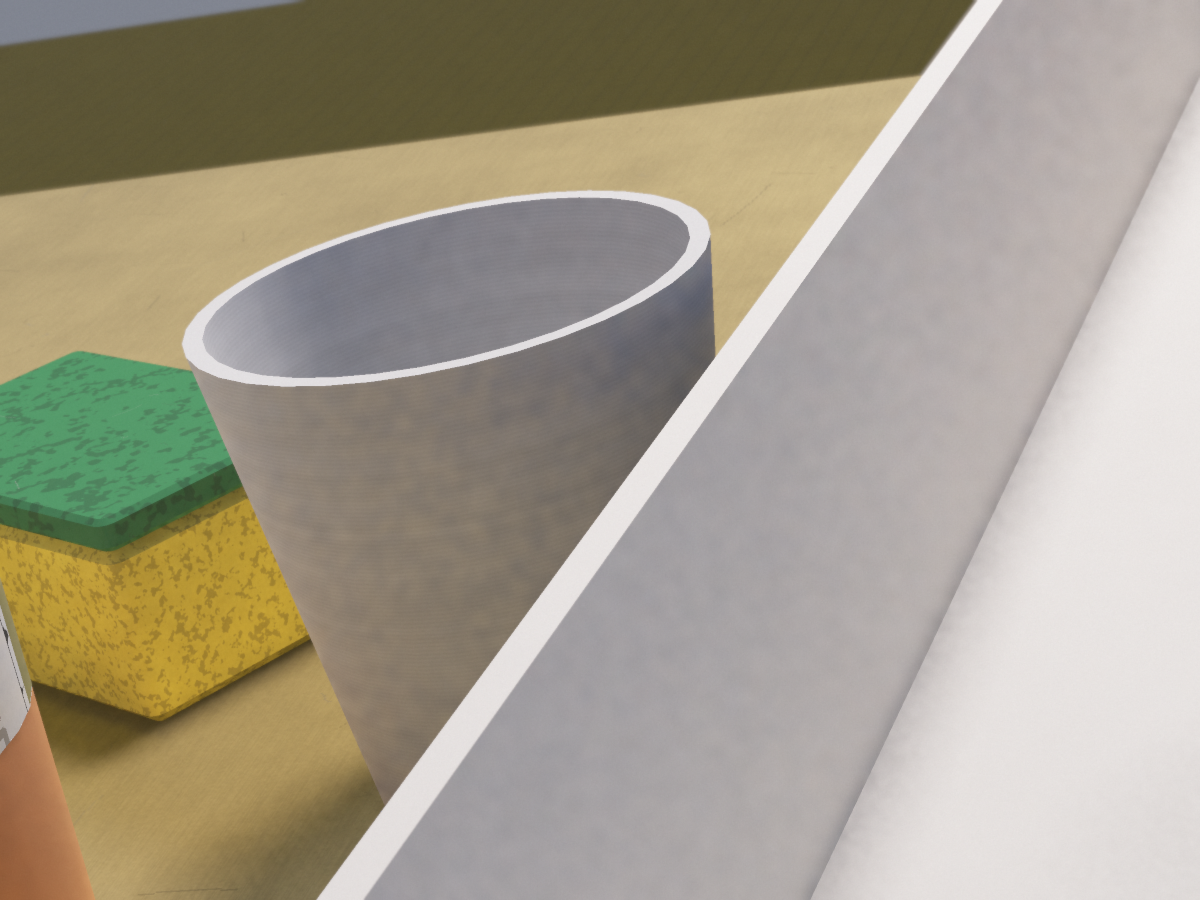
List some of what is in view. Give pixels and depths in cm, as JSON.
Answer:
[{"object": "sponge", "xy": [132, 538], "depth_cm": 51.9}]

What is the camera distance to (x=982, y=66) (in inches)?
21.53

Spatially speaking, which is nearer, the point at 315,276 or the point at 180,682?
the point at 315,276

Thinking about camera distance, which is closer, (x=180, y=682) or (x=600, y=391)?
(x=600, y=391)

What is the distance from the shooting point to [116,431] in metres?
0.556

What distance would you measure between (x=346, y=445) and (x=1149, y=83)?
31.4cm

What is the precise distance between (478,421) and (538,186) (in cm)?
37.1

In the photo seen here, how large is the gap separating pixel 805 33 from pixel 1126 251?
13.168 feet

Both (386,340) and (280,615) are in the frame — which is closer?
(386,340)

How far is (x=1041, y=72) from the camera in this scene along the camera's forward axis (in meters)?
0.590

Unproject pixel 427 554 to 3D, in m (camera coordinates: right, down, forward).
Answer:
(-0.024, 0.015, 0.437)

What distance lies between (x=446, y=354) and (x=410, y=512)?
0.223ft

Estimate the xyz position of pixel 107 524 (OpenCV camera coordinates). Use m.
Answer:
(-0.081, 0.012, 0.515)

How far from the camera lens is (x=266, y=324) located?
48.0 centimetres

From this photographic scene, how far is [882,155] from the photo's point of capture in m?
0.489

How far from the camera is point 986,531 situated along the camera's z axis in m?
0.526

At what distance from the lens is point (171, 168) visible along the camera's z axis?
4635mm

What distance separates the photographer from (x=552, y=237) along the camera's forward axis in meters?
0.491
